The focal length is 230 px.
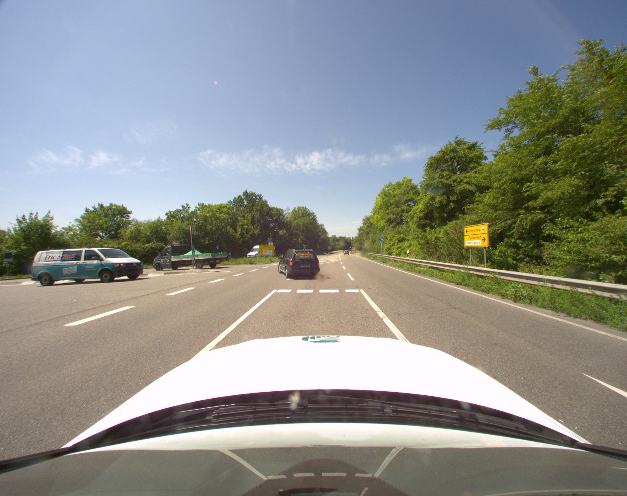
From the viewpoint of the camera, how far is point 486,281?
25.2 ft

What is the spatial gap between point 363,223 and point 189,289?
61.2 meters

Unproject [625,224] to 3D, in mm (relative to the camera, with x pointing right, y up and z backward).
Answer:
(8535, 608, -6505)

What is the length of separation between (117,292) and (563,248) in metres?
15.1

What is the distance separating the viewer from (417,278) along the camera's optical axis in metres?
11.2

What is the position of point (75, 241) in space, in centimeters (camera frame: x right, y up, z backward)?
(-3096, 68, -2992)

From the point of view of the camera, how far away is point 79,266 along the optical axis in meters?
12.6

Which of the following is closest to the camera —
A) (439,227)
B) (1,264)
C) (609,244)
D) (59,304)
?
(609,244)

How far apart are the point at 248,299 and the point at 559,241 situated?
9929mm

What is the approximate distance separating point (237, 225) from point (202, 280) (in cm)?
3807

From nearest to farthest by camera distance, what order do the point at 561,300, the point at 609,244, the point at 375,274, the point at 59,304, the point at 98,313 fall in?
the point at 561,300, the point at 98,313, the point at 609,244, the point at 59,304, the point at 375,274

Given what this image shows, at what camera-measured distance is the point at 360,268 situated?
17.4 metres

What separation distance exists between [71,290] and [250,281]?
24.9 feet

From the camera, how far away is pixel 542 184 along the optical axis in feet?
27.1

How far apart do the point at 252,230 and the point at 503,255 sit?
140 ft

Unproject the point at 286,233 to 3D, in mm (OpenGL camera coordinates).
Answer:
(-8286, 3484, -61701)

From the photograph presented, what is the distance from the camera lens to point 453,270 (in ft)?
35.8

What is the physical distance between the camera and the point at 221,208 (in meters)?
47.4

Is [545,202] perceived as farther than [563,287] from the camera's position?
Yes

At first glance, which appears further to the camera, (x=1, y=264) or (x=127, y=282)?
(x=1, y=264)

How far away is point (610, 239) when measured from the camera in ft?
20.4

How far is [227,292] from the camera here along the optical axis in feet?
26.1

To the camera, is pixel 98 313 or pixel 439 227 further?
pixel 439 227
